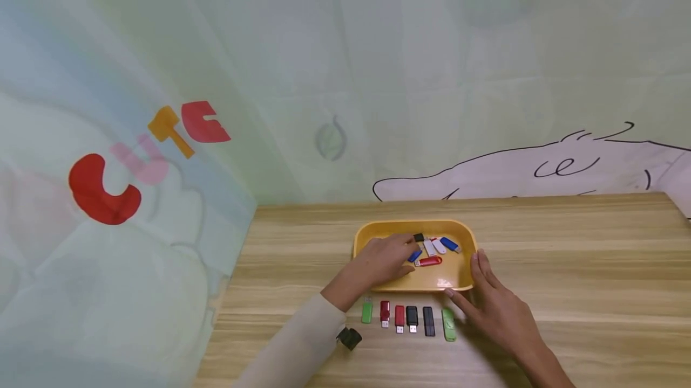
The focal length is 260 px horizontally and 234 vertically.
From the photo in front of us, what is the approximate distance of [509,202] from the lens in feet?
2.12

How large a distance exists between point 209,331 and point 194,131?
1.417 feet

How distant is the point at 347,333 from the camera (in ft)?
1.35

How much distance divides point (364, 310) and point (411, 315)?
0.301ft

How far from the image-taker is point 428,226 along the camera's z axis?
1.969 feet

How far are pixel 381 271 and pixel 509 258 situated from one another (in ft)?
1.00

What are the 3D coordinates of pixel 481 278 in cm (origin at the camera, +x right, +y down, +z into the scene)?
(21.8, 16.4, 45.9)

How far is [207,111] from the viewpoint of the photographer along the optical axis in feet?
1.55

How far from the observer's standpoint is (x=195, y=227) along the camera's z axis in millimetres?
504

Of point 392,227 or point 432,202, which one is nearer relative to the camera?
point 392,227

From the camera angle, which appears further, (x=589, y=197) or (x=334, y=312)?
(x=589, y=197)

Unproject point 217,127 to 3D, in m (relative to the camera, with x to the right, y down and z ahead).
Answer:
(-0.264, -0.141, 0.500)

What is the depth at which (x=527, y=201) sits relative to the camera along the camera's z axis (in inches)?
25.20

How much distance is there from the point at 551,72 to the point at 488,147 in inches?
6.39

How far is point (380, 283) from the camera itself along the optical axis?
438 mm

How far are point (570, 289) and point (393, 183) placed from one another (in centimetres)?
41.4

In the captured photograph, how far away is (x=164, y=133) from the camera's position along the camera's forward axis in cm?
43.1

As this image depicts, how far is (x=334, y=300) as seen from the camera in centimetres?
40.2

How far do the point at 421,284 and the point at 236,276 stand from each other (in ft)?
1.53

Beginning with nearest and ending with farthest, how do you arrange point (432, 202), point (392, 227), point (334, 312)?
point (334, 312) → point (392, 227) → point (432, 202)

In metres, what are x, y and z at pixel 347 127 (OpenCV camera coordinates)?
(-0.016, -0.139, 0.492)

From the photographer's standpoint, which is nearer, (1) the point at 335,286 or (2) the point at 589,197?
(1) the point at 335,286

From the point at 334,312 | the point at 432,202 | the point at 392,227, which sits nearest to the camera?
the point at 334,312
